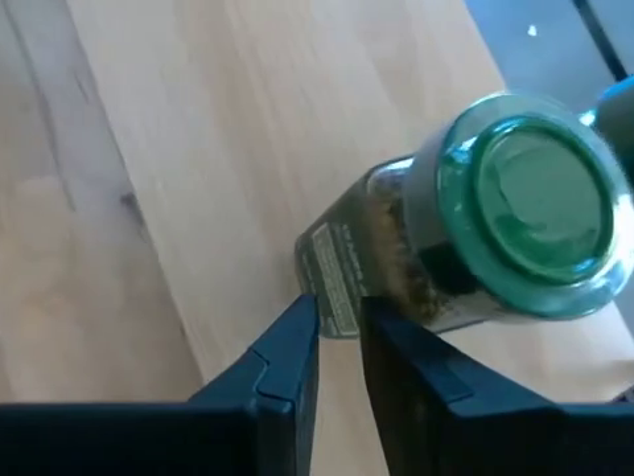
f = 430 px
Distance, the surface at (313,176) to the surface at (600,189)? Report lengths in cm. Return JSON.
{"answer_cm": 11.2}
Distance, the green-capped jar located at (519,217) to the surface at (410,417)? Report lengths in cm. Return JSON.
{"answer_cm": 4.5}
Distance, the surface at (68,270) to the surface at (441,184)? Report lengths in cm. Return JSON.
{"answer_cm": 17.6}
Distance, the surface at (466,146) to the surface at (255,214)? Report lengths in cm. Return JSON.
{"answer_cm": 10.3}
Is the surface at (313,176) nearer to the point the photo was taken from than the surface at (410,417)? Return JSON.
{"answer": false}
